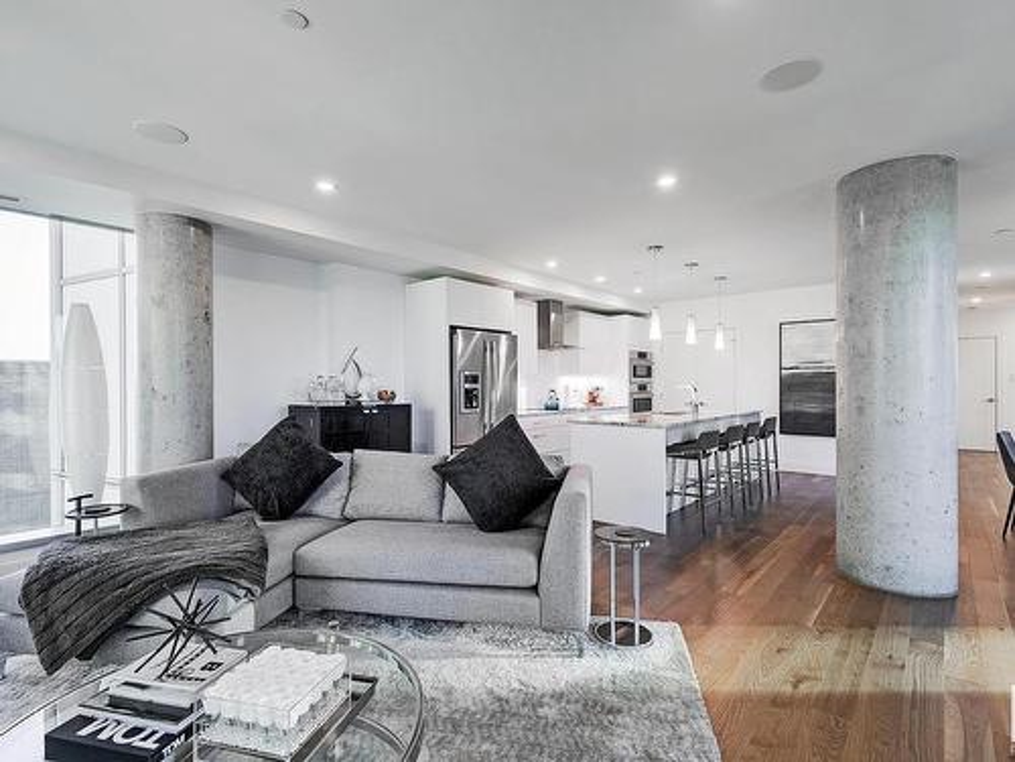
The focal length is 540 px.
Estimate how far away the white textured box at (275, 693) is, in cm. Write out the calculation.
Edges: (204, 712), (346, 659)
Physical size ≈ 37.5 cm
Size in the image = √((346 − 204)² + (712 − 659)²) = 152 px
Depth = focal length × physical size / size in the image = 540 × 37.5 / 152 = 133.2 cm
